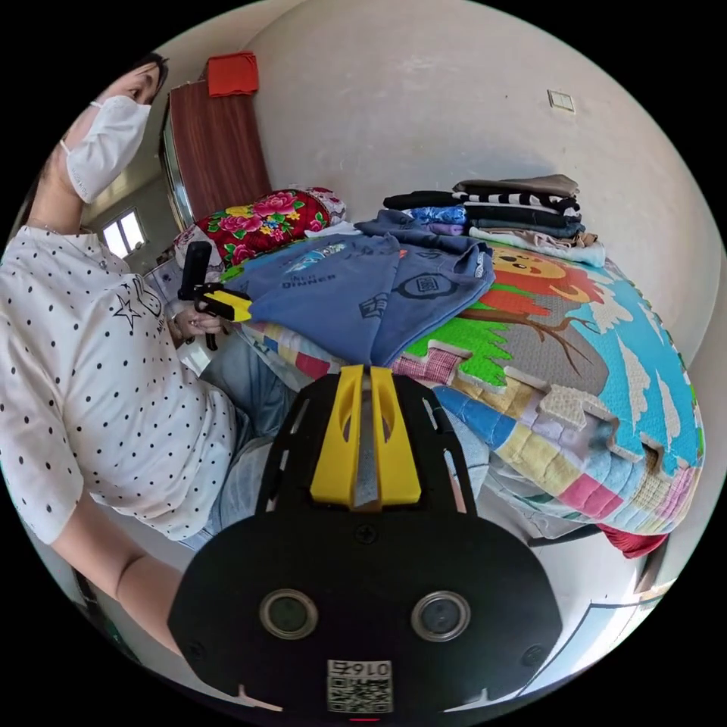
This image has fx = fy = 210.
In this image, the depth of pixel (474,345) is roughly 0.191 metres.
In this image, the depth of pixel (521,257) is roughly 0.389 metres.
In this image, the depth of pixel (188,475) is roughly 0.212 metres.
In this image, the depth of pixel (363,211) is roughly 1.080 metres.
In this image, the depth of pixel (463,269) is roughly 0.318 metres.
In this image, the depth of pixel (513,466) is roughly 0.137 metres.
